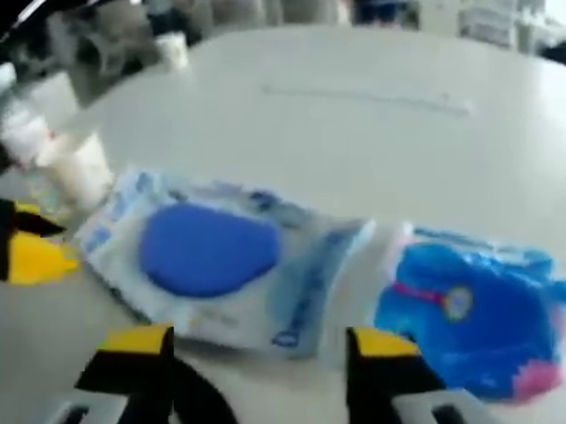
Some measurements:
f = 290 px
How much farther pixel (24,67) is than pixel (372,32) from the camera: 75.7 inches.
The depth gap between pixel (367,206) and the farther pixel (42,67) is 101.9 inches.
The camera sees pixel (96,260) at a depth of 7.6 inches.
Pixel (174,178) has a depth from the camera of 10.2 inches.
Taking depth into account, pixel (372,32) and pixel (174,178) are 29.4 inches apart.
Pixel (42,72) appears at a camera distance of 112.2 inches.
